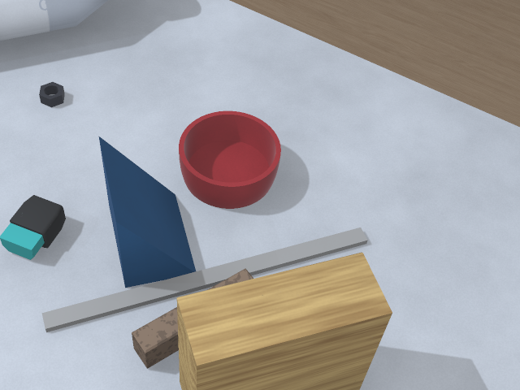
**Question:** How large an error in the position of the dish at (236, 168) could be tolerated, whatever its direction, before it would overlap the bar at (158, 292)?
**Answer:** 0.03 meters

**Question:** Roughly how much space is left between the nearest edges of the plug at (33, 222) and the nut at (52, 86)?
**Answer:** 0.07 meters

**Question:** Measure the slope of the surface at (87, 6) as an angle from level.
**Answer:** 79°

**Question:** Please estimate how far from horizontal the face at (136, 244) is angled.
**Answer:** 90°

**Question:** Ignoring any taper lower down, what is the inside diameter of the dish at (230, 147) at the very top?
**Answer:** 0.05 meters

